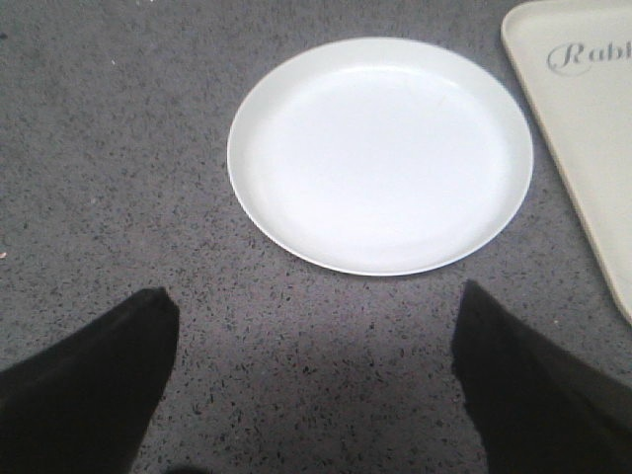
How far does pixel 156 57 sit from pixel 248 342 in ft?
0.803

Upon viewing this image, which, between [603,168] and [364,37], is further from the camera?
[364,37]

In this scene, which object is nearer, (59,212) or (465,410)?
(465,410)

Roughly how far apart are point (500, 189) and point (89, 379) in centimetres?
26.0

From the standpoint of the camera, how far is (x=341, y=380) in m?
0.245

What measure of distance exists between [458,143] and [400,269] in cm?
10.2

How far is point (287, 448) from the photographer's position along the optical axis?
23.1 cm

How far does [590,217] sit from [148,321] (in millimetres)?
260

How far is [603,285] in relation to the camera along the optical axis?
26.0cm

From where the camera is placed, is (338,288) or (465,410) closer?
(465,410)

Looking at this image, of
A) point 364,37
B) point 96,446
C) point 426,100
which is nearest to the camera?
point 96,446

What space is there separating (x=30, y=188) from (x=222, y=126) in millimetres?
133

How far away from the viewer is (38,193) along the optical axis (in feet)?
1.055

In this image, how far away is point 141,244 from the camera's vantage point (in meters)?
0.296

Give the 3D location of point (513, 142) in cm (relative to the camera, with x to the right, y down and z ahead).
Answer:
(12.1, -4.5, 30.0)

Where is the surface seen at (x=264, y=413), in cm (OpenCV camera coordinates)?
(-2.6, 9.8, 24.0)

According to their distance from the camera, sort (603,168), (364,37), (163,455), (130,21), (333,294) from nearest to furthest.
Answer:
1. (163,455)
2. (333,294)
3. (603,168)
4. (364,37)
5. (130,21)

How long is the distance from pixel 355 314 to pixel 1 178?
25.6cm

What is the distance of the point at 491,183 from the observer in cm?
29.7

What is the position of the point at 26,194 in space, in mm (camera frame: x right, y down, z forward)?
(-192, -14, 322)

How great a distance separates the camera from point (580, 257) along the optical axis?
0.270m

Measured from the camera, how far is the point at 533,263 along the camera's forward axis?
271mm

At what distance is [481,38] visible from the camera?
1.205 ft
